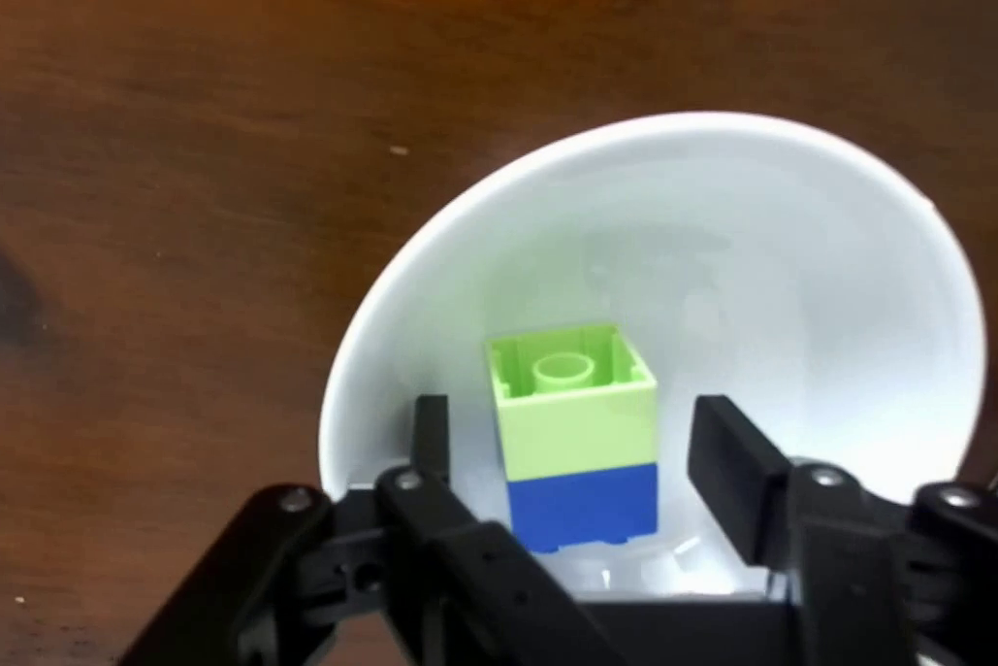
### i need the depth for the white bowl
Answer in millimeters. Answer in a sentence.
Seen from the camera, the white bowl lies at a depth of 142 millimeters.

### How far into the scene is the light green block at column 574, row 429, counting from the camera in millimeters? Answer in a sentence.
Measured from the camera, the light green block at column 574, row 429 is 141 millimeters away.

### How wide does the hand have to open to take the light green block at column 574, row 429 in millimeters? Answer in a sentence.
Edge to edge, the light green block at column 574, row 429 spans 32 millimeters.

